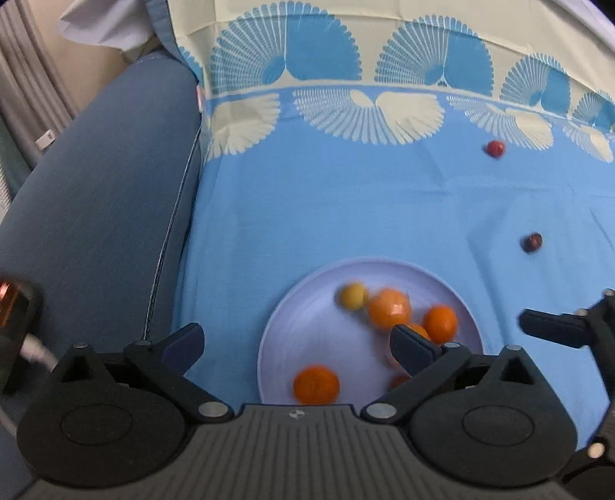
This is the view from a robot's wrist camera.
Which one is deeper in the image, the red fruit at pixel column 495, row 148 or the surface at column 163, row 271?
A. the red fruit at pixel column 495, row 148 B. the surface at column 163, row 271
A. the red fruit at pixel column 495, row 148
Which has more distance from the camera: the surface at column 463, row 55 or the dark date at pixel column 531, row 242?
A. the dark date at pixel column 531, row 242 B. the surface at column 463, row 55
B. the surface at column 463, row 55
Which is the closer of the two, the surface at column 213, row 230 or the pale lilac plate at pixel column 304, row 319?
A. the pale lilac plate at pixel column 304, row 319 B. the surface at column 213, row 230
A. the pale lilac plate at pixel column 304, row 319
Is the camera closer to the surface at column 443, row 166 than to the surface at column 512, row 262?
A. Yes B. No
B. No
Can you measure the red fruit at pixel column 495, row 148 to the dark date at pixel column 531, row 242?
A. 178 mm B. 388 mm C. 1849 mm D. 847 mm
A. 178 mm
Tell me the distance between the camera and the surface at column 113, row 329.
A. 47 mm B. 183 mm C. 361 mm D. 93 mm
B. 183 mm
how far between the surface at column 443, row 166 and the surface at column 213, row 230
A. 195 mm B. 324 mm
B. 324 mm
